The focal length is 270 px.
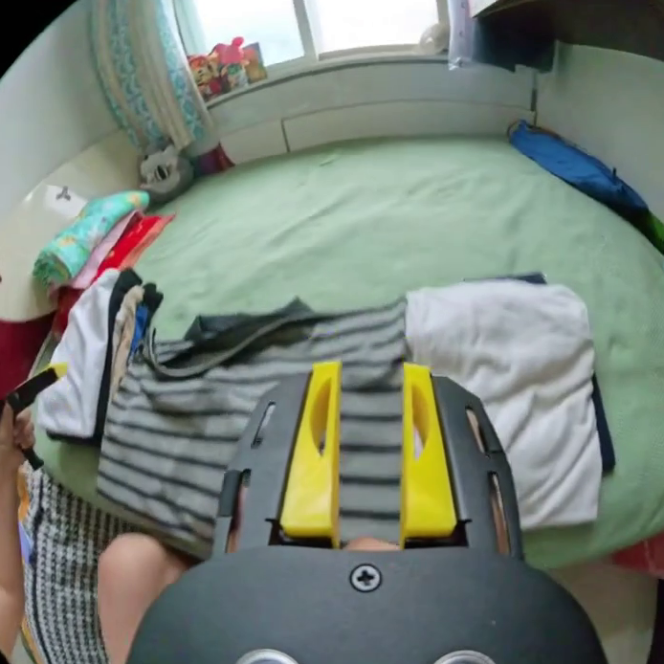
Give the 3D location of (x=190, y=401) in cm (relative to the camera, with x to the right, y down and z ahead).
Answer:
(-23.6, 10.4, 40.5)

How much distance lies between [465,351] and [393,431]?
0.417 feet

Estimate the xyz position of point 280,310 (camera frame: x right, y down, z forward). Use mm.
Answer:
(-89, -38, 467)

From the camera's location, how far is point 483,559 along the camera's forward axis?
3.5 cm

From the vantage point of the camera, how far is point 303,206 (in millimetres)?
782

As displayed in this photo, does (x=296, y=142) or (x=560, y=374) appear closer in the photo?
(x=560, y=374)

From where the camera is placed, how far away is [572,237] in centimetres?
44.2

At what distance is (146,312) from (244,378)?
14.29 inches

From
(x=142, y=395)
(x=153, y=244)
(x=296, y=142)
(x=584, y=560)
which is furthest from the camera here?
(x=296, y=142)

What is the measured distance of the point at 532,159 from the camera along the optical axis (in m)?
0.790

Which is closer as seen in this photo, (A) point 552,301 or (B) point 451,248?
(A) point 552,301

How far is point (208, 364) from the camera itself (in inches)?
17.54

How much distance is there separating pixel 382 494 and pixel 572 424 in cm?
24.4

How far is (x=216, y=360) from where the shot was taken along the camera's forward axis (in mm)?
444

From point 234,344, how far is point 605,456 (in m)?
0.576

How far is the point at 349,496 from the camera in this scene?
257 millimetres

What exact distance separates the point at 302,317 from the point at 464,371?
0.870ft

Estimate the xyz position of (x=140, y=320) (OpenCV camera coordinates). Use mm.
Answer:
(-447, -41, 549)

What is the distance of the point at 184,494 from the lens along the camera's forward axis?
12.40 inches

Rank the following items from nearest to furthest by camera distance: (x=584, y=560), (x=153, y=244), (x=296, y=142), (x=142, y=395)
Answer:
(x=584, y=560), (x=142, y=395), (x=153, y=244), (x=296, y=142)

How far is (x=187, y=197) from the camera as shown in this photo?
132.9cm

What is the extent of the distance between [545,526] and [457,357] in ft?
0.767

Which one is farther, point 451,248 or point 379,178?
point 379,178
